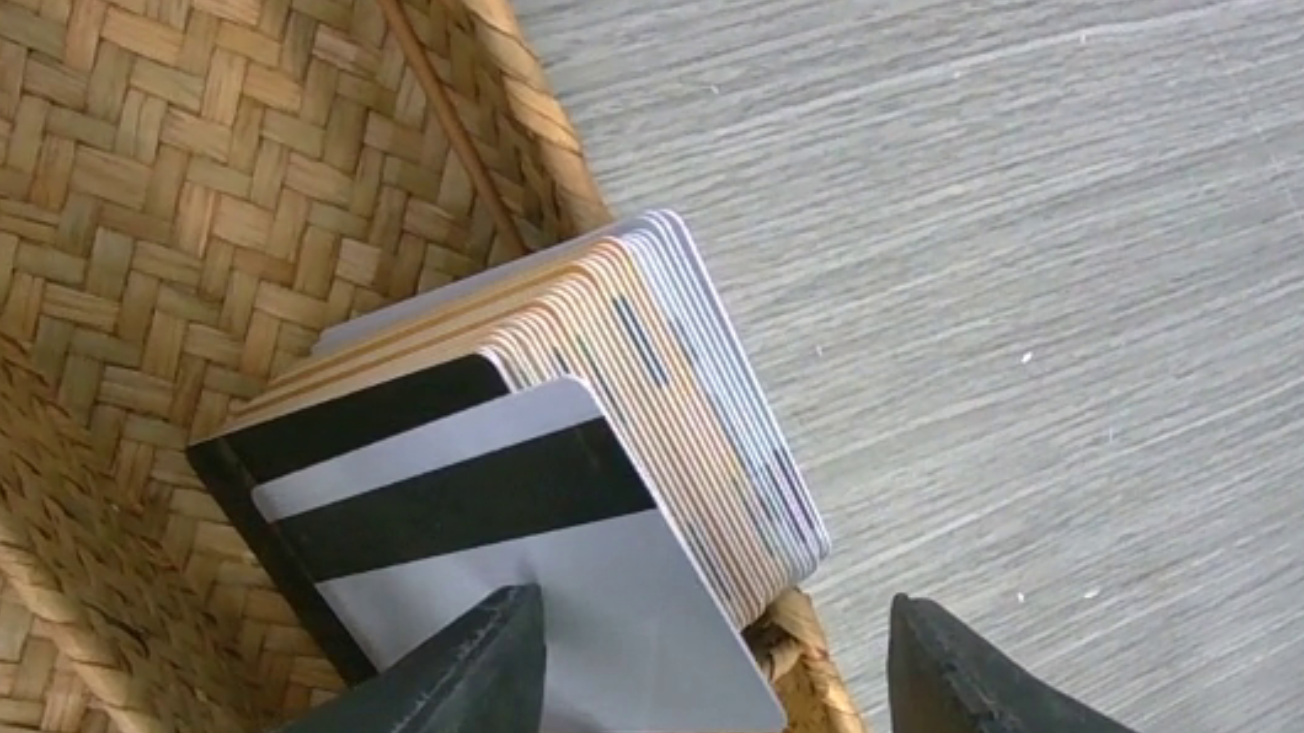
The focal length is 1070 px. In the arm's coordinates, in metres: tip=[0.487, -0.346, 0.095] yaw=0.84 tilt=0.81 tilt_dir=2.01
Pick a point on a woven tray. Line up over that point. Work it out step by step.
Woven tray: pixel (111, 126)
Going straight down, the gripper lands at: (707, 611)
Error right in the picture ≈ -0.077 m
Error up in the picture ≈ 0.071 m
Picture right, in the arm's axes = (cos(yaw), sin(yaw)) = (cos(0.84), sin(0.84)) = (0.667, 0.745)
Picture up, in the arm's axes = (-sin(yaw), cos(yaw)) = (-0.745, 0.667)
Move = error right · picture right + error up · picture up = -0.077 · (0.667, 0.745) + 0.071 · (-0.745, 0.667) = (-0.104, -0.010) m
Target = tip + move = (0.487, -0.346) + (-0.104, -0.010) = (0.383, -0.356) m
Length of the move = √((-0.104)² + (-0.010)²) = 0.104 m
Lined up to begin with (within 0.02 m)? 0.104 ≥ 0.02, so no
